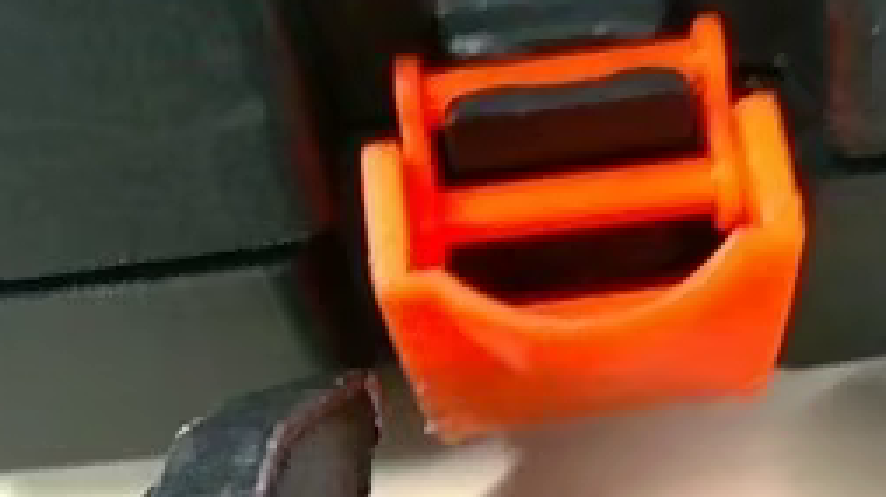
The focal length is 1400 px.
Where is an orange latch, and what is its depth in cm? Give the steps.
Pixel: (565, 274)
Endpoints: (368, 256), (795, 195)
Span in the image = sqrt((795 - 368)^2 + (256 - 195)^2) = 431 px
True span ≈ 2.8 cm
Distance = focal length * true span / span in the image = 1400 * 2.8 / 431 = 9.1 cm
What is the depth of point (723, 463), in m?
0.129
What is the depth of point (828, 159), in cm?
9.4
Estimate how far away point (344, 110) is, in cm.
9.7
